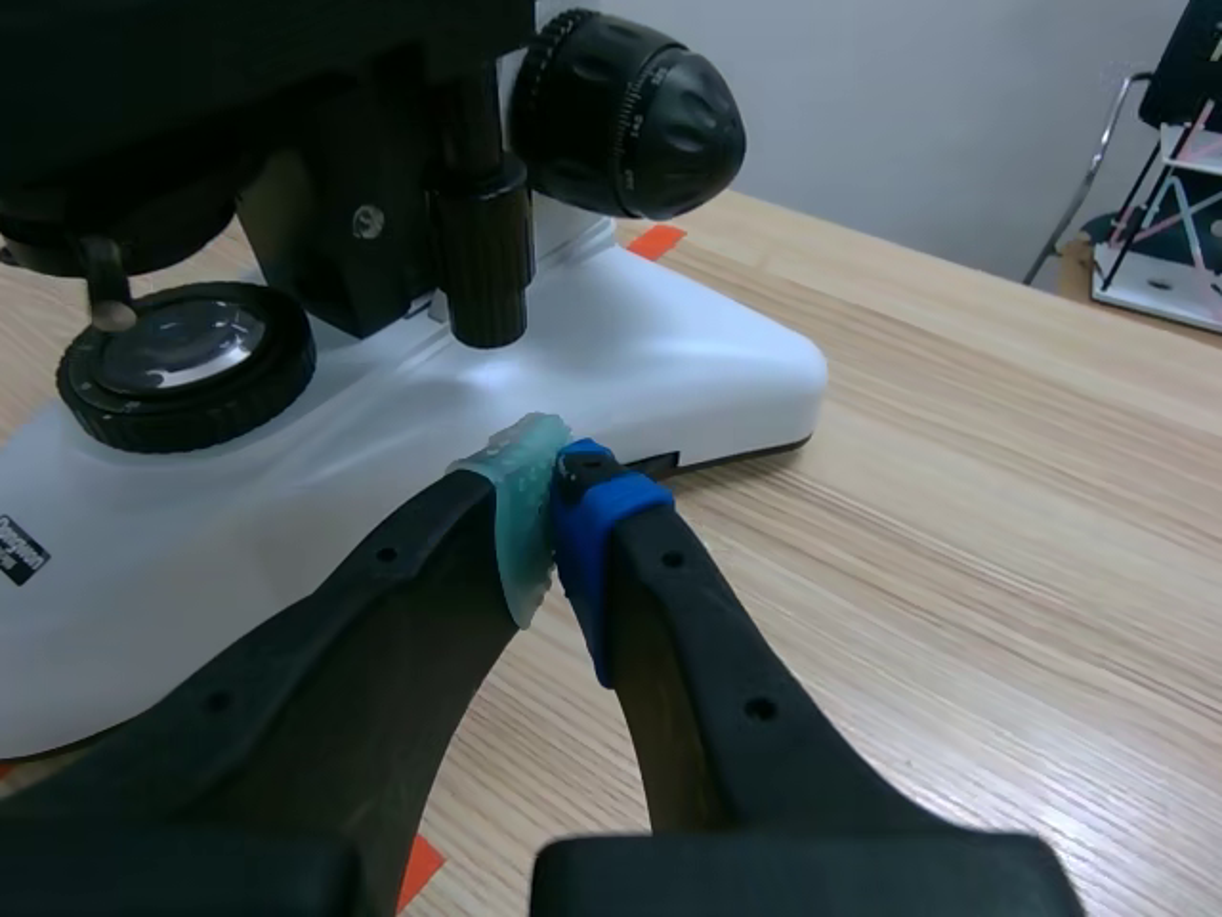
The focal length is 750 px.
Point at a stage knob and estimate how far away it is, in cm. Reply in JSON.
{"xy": [625, 123], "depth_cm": 20.0}
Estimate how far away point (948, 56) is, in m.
1.05
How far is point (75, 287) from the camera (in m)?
0.37
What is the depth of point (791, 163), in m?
1.24
